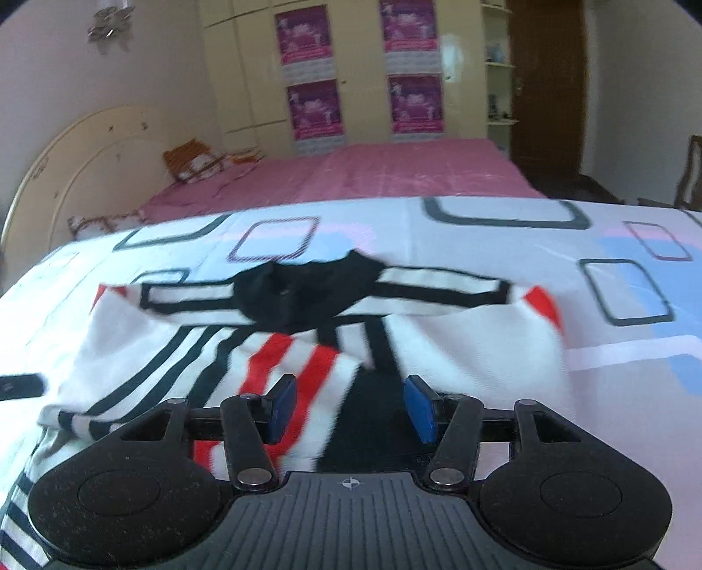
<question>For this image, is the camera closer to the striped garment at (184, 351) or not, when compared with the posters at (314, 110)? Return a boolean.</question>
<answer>True</answer>
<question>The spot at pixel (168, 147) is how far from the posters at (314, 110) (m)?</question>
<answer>1.10</answer>
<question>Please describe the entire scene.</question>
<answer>A white, black and red striped garment lies partly folded on a light surface patterned with rounded rectangles, with a black gripper in front of it. Behind it is a pink-covered bed with a curved, cream-coloured headboard. In the background, pink and purple posters hang on pale yellow cabinet doors, near open shelves and a dark brown door.</answer>
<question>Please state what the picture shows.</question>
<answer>The picture shows a black gripper with blue-tipped fingers in front of a striped garment on a patterned covering in a bedroom.</answer>
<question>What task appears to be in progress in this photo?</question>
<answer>The gripper appears to be handling or folding a striped garment.</answer>
